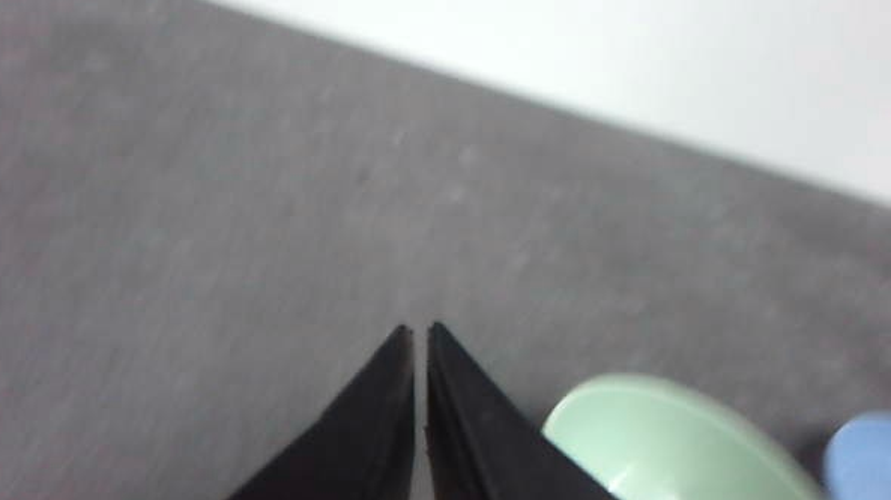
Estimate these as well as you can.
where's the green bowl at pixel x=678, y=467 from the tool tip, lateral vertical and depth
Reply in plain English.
0.121 m right, 0.171 m down and 0.153 m forward to get there.
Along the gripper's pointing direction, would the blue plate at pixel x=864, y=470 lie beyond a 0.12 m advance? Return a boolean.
true
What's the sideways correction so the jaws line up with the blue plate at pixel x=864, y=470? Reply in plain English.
Close to 0.253 m right.
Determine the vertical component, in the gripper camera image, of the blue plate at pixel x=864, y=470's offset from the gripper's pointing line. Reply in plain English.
Nudge it 0.222 m down.
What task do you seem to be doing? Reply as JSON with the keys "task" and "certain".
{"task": "possibly handling or sorting coloured dishes", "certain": false}
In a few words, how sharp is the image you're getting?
Soft and somewhat blurry.
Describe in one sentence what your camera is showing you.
Dark gripper fingers reach up from the bottom edge over a plain grey surface, with part of a pale green bowl-like object and a bit of a blue one at the lower right and a white area across the top right.
